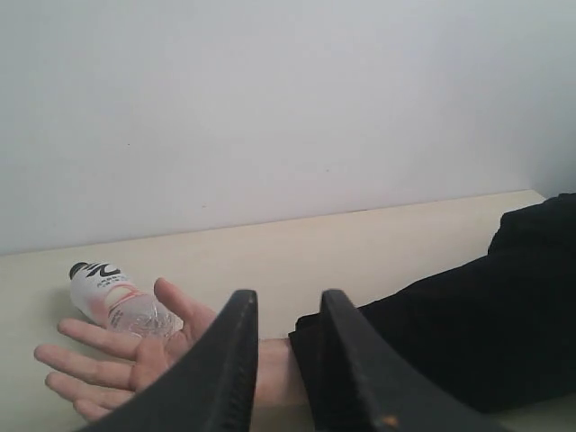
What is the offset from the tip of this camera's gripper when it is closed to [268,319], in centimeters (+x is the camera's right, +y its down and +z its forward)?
(-2.3, 10.9, 40.4)

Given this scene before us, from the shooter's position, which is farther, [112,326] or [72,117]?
[72,117]

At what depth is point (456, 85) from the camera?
0.668 metres

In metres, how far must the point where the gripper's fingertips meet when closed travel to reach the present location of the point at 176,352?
0.246

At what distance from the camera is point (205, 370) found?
0.077m

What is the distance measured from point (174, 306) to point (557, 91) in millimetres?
654

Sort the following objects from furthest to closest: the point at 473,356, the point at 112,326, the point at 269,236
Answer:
the point at 269,236
the point at 112,326
the point at 473,356

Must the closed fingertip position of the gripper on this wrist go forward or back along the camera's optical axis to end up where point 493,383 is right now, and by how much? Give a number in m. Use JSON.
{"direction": "forward", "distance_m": 0.179}

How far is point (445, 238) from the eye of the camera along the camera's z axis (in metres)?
0.647

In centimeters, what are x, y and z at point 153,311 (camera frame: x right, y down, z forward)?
(-14.2, 12.0, 47.5)

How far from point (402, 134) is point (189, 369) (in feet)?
2.179

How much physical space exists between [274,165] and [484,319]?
1.463 ft

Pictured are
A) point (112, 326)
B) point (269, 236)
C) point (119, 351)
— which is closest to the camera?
point (119, 351)

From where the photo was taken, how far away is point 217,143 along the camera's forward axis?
26.73 inches

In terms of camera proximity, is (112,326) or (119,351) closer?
(119,351)

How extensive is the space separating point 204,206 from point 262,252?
135mm

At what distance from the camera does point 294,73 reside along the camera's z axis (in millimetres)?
638

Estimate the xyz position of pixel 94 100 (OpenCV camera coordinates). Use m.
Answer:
(-0.273, -0.140, 0.634)

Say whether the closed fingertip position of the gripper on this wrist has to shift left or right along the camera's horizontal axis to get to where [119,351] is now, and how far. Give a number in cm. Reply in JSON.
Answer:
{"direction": "left", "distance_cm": 13.4}

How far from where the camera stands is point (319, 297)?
21.77 inches

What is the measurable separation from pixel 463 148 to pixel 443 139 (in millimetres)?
42

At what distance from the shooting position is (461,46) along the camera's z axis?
25.19 inches

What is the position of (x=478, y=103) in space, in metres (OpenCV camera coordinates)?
(0.293, -0.145, 0.684)

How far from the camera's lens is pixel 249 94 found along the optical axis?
64.7 centimetres

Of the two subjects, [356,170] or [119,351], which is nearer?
[119,351]

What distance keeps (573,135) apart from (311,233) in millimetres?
453

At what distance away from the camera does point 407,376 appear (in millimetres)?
77
